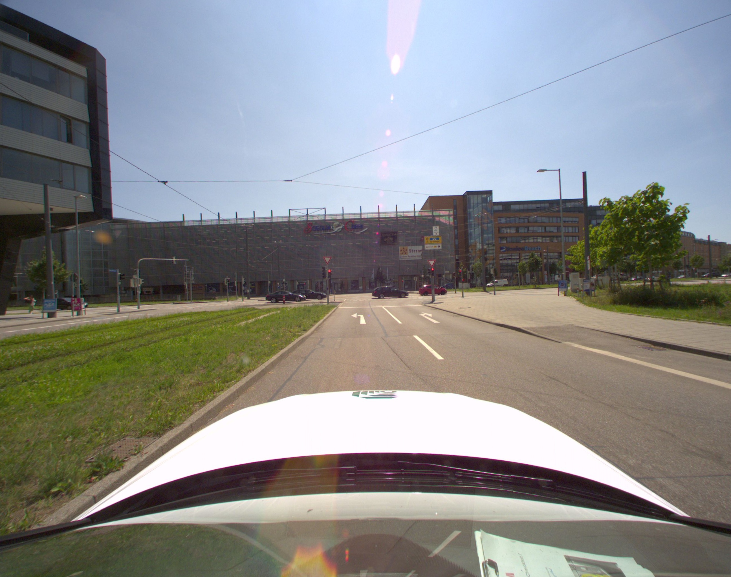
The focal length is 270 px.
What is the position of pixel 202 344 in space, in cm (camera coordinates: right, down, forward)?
(-443, 150, 719)

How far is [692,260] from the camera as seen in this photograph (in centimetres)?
6032

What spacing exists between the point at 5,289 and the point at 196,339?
3052 centimetres

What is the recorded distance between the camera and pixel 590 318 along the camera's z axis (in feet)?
33.4

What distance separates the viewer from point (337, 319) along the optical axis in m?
13.5

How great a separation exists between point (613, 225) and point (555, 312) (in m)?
7.02

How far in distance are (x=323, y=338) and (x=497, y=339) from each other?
5.15 meters

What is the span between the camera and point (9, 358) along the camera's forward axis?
621 cm

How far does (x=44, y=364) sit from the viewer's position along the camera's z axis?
19.1 ft

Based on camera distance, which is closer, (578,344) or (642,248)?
(578,344)

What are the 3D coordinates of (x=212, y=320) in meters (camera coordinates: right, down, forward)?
(-8.09, 1.69, 14.01)

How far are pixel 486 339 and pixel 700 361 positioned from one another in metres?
3.97

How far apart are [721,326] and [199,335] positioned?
15149 millimetres

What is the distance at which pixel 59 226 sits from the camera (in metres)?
22.6

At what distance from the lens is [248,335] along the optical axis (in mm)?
8827

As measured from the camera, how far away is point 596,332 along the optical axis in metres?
8.07

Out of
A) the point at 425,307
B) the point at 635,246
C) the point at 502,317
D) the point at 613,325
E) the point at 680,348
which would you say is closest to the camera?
the point at 680,348

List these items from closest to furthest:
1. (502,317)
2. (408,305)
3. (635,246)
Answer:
(502,317), (635,246), (408,305)

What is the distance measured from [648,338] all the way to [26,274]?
45884 mm

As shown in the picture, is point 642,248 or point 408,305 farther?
point 408,305

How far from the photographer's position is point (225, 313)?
681 inches

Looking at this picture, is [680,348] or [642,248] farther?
[642,248]

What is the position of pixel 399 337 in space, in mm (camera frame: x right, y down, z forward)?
(889, 1536, 8399)
